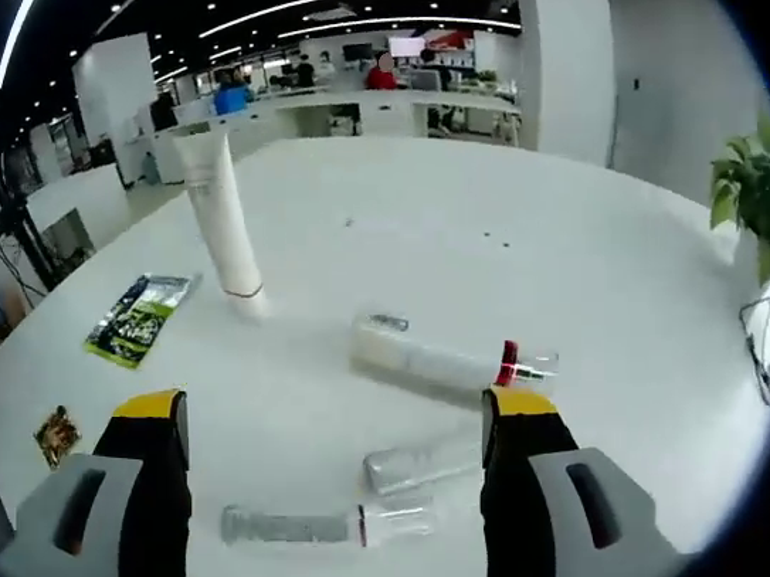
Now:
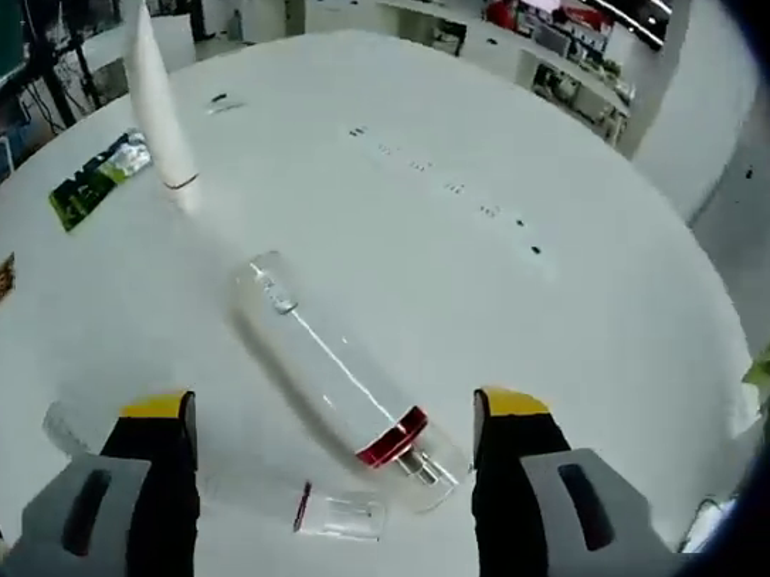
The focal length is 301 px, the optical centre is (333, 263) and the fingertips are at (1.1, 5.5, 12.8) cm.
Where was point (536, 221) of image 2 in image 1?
[498, 227]
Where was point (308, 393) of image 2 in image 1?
[458, 384]
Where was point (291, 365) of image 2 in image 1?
[432, 373]
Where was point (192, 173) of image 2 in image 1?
[259, 280]
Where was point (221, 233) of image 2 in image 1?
[304, 319]
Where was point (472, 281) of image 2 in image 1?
[484, 279]
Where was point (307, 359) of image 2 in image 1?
[438, 363]
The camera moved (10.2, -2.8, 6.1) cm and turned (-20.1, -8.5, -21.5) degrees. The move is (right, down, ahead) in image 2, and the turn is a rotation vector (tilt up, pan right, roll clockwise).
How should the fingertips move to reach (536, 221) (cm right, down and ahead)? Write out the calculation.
In image 1: (498, 227)
Lens distortion: too large to triangulate
Depth by eye ≈ 25.4 cm
Right of the camera ≈ 20.7 cm
Down from the camera ≈ -4.3 cm
Offset = (right, down, depth) − fingertips = (20.7, -4.3, 25.4) − (1.1, 5.5, 12.8) = (19.6, -9.8, 12.6) cm
Between the fingers? no
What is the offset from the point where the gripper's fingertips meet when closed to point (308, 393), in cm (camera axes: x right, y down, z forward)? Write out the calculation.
In image 1: (458, 384)
Lens distortion: large, but it mostly cancels out here
Corrected for the turn = (458, 384) rotated by (20.1, 8.5, 21.5) degrees = (464, 321)
Parallax in x = 464 − 308 = 156 px
Pixels from centre = 464 − 333 = 131 px
Depth = (focal length × move right − pixels from centre × move ahead) ÷ parallax = (301 × 10.2 − 131 × 6.1) ÷ 156 = (3070.2 − 799.1) ÷ 156 = 2271.1 ÷ 156 = 14.6 cm
Right of the camera ≈ -1.3 cm
Down from the camera ≈ 6.8 cm
Offset = (right, down, depth) − fingertips = (-1.3, 6.8, 14.6) − (1.1, 5.5, 12.8) = (-2.4, 1.3, 1.8) cm
Between the fingers? no
